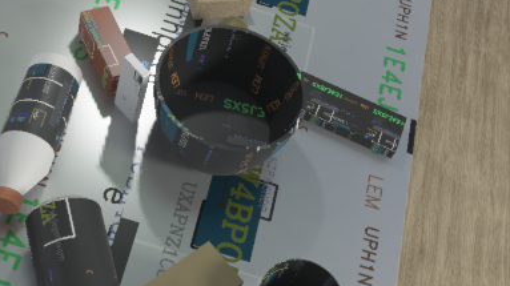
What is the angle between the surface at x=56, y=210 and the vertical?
73°

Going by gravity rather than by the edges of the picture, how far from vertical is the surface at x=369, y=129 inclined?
89°

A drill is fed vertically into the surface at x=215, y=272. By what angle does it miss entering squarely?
0°

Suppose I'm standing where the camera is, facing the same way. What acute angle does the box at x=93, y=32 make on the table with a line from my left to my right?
63°

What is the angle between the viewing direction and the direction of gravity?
36°

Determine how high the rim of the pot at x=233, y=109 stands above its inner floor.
7.5 centimeters

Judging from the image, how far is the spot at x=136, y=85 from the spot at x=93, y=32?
10.0 centimeters

